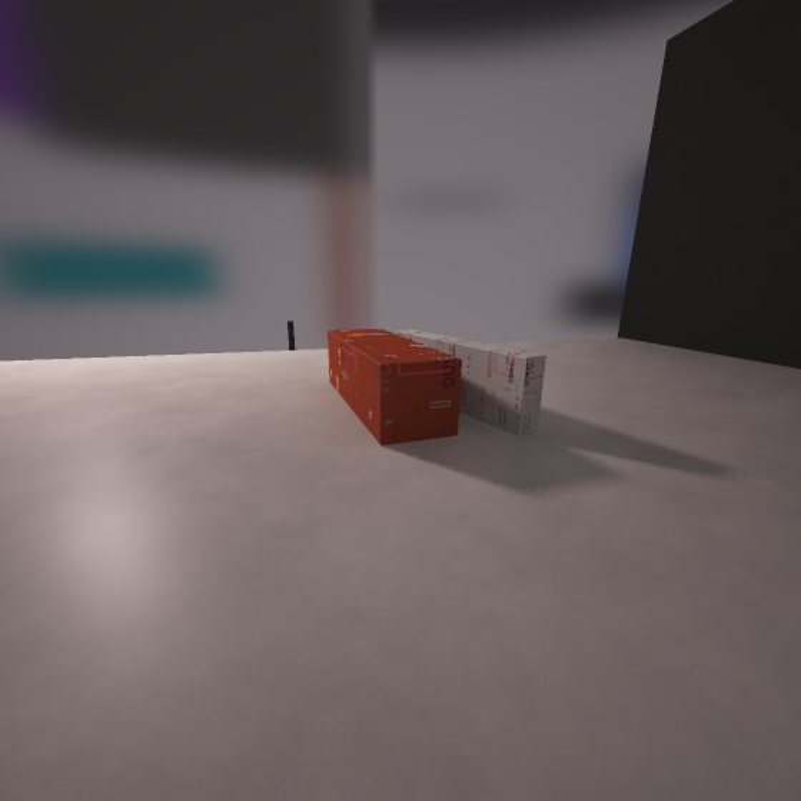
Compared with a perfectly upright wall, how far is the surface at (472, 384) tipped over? 0°
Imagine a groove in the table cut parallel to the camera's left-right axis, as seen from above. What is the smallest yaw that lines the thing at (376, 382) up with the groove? 70°
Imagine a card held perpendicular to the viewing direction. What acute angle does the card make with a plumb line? 17°
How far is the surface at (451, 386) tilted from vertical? 0°
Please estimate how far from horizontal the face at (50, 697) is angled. 0°
